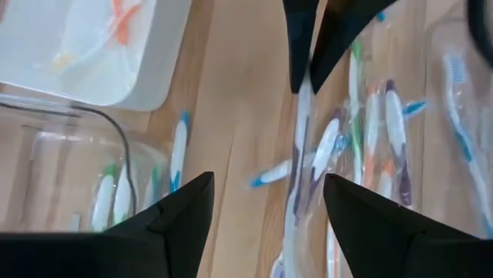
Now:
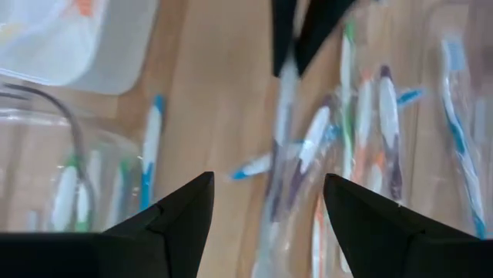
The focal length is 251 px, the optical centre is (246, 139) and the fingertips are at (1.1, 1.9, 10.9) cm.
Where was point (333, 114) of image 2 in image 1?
[343, 125]
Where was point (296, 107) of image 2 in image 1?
[311, 120]
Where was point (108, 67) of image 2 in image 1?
[146, 88]
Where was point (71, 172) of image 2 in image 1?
[108, 180]
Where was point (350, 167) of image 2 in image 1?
[360, 174]
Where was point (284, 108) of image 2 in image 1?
[302, 120]
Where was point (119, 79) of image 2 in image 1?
[151, 97]
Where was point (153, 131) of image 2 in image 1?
[180, 143]
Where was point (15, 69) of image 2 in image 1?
[69, 93]
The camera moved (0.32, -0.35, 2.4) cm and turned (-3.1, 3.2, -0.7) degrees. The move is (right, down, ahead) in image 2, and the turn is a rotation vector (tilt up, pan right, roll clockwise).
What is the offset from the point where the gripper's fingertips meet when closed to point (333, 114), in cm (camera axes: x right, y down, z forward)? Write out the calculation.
Same point in image 1: (343, 125)
Lens distortion: small
With the camera's turn undone = (343, 125) rotated by (3.1, -3.2, 0.7) degrees = (328, 113)
Parallax in x = 328 - 333 = -5 px, too small to triangulate
Depth ≈ 22.2 cm
Right of the camera = (x - centre x) · depth / focal length = (333 - 246) · 22.2 / 251 = 7.7 cm
Down from the camera = (y - centre y) · depth / focal length = (114 - 139) · 22.2 / 251 = -2.2 cm
Offset = (right, down, depth) - fingertips = (7.7, -2.2, 22.2) - (1.1, 1.9, 10.9) = (6.6, -4.1, 11.3) cm
If I closed now, would that point be between the fingertips? no
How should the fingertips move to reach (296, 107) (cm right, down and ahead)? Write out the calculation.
Same point in image 1: (311, 120)
Lens distortion: small
With the camera's turn undone = (311, 120) rotated by (3.1, -3.2, 0.7) degrees = (297, 107)
Parallax in x = 297 - 296 = 1 px, too small to triangulate
Depth ≈ 23.0 cm
Right of the camera = (x - centre x) · depth / focal length = (296 - 246) · 23.0 / 251 = 4.6 cm
Down from the camera = (y - centre y) · depth / focal length = (107 - 139) · 23.0 / 251 = -2.9 cm
Offset = (right, down, depth) - fingertips = (4.6, -2.9, 23.0) - (1.1, 1.9, 10.9) = (3.5, -4.8, 12.1) cm
If I closed now, would that point be between the fingertips? no
